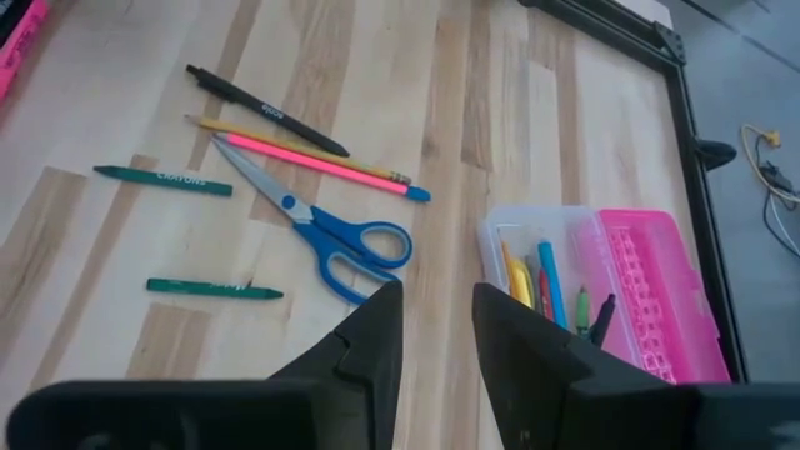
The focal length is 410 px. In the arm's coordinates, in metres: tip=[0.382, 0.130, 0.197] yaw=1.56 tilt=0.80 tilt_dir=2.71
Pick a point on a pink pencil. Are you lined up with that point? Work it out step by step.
Pink pencil: pixel (413, 193)
Where the gripper would land if it went straight down: (298, 347)
Error right in the picture ~ 0.089 m
Error up in the picture ~ 0.137 m
Picture right, in the arm's axes = (cos(yaw), sin(yaw)) = (cos(1.56), sin(1.56)) = (0.011, 1.000)
Picture up, in the arm's axes = (-sin(yaw), cos(yaw)) = (-1.000, 0.011)
Move = error right * picture right + error up * picture up = 0.089 * (0.011, 1.000) + 0.137 * (-1.000, 0.011) = (-0.136, 0.091) m
Target = tip + move = (0.382, 0.130) + (-0.136, 0.091) = (0.246, 0.221) m
Distance to move = sqrt((-0.136)**2 + 0.091**2) = 0.164 m
Lined up (within 0.02 m)? 0.164 >= 0.02, so no
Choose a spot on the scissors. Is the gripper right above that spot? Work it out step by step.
Scissors: pixel (331, 235)
Where the gripper would land if it went straight down: (298, 347)
Error right in the picture ~ 0.017 m
Error up in the picture ~ 0.085 m
Picture right, in the arm's axes = (cos(yaw), sin(yaw)) = (cos(1.56), sin(1.56)) = (0.011, 1.000)
Picture up, in the arm's axes = (-sin(yaw), cos(yaw)) = (-1.000, 0.011)
Move = error right * picture right + error up * picture up = 0.017 * (0.011, 1.000) + 0.085 * (-1.000, 0.011) = (-0.085, 0.018) m
Target = tip + move = (0.382, 0.130) + (-0.085, 0.018) = (0.297, 0.148) m
Distance to move = sqrt((-0.085)**2 + 0.018**2) = 0.087 m
Lined up (within 0.02 m)? 0.087 >= 0.02, so no
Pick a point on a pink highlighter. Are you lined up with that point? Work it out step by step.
Pink highlighter: pixel (23, 26)
Where the gripper would land if it went straight down: (298, 347)
Error right in the picture ~ -0.212 m
Error up in the picture ~ 0.211 m
Picture right, in the arm's axes = (cos(yaw), sin(yaw)) = (cos(1.56), sin(1.56)) = (0.011, 1.000)
Picture up, in the arm's axes = (-sin(yaw), cos(yaw)) = (-1.000, 0.011)
Move = error right * picture right + error up * picture up = -0.212 * (0.011, 1.000) + 0.211 * (-1.000, 0.011) = (-0.213, -0.210) m
Target = tip + move = (0.382, 0.130) + (-0.213, -0.210) = (0.169, -0.080) m
Distance to move = sqrt((-0.213)**2 + (-0.210)**2) = 0.299 m
Lined up (within 0.02 m)? 0.299 >= 0.02, so no
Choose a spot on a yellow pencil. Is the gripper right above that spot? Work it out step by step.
Yellow pencil: pixel (213, 124)
Where the gripper would land if it went straight down: (298, 347)
Error right in the picture ~ -0.082 m
Error up in the picture ~ 0.164 m
Picture right, in the arm's axes = (cos(yaw), sin(yaw)) = (cos(1.56), sin(1.56)) = (0.011, 1.000)
Picture up, in the arm's axes = (-sin(yaw), cos(yaw)) = (-1.000, 0.011)
Move = error right * picture right + error up * picture up = -0.082 * (0.011, 1.000) + 0.164 * (-1.000, 0.011) = (-0.165, -0.080) m
Target = tip + move = (0.382, 0.130) + (-0.165, -0.080) = (0.217, 0.050) m
Distance to move = sqrt((-0.165)**2 + (-0.080)**2) = 0.183 m
Lined up (within 0.02 m)? 0.183 >= 0.02, so no
